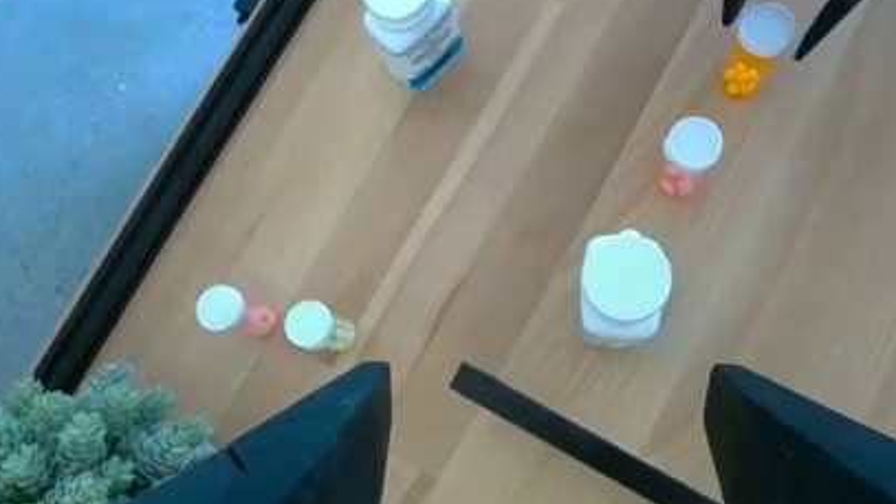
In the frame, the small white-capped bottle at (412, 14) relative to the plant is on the right.
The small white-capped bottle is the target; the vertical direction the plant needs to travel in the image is up.
